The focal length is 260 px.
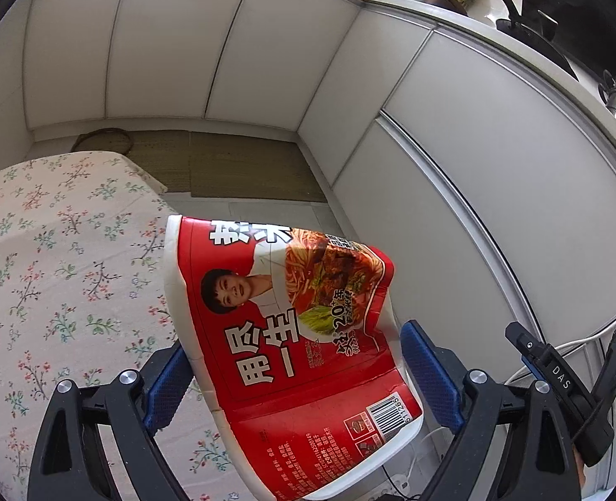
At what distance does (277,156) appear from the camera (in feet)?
3.290

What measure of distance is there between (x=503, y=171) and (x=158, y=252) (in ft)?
1.915

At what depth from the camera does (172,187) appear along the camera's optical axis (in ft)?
2.279

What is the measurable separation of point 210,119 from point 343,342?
101.1cm

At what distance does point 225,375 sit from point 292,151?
1.095 m

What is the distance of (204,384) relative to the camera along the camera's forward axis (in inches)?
3.32

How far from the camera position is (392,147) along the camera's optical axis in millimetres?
606

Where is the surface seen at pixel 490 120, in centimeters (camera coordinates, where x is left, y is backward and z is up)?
(-36.1, -36.7, 25.9)

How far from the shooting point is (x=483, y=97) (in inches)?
14.41

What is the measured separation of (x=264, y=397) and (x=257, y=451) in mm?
25

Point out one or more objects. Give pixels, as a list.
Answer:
- floral tablecloth (55, 274)

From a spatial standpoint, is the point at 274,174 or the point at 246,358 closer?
the point at 246,358

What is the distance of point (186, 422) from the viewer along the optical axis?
19.2cm

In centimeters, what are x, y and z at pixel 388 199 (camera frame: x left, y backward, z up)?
(-20.8, -63.6, 13.1)

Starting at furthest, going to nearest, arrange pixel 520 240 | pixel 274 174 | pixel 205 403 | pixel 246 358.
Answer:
pixel 274 174
pixel 520 240
pixel 205 403
pixel 246 358

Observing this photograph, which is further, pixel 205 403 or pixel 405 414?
pixel 205 403

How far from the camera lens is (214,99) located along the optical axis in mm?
784

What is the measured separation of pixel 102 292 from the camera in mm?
226
